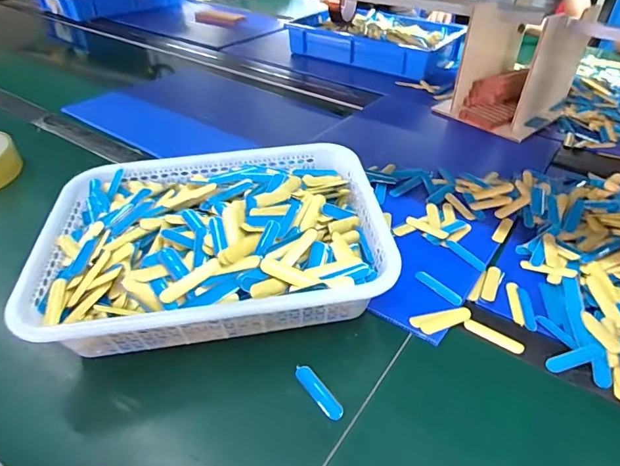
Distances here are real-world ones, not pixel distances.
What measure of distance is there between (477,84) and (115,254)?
0.791 m

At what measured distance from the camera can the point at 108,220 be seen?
1.705ft

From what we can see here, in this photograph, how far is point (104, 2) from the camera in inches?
58.78

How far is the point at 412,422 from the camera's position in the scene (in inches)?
15.00

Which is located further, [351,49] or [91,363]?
[351,49]

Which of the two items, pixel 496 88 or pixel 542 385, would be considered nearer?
pixel 542 385

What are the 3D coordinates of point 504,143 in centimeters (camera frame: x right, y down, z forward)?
(36.7, -16.8, 79.0)

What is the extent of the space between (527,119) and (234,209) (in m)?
0.677

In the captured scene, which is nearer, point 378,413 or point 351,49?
point 378,413

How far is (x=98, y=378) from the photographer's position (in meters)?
0.462

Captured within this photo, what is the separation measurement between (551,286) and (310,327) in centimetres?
29.4

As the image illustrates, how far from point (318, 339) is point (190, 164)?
0.292 m

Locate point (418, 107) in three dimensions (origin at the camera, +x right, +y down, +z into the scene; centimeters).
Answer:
(24.0, -27.5, 93.2)

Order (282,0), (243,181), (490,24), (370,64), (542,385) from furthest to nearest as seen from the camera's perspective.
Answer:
(282,0)
(370,64)
(490,24)
(243,181)
(542,385)

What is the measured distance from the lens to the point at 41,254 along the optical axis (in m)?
0.452

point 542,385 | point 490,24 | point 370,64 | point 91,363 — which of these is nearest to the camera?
point 542,385

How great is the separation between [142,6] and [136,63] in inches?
7.78

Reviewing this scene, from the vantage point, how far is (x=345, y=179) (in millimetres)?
576

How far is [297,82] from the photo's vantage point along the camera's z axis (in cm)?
118.2

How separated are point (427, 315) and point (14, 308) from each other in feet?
1.294

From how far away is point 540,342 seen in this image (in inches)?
17.40

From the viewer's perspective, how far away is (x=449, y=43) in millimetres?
1157

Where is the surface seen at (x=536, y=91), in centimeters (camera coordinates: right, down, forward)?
(44.0, -27.4, 80.7)
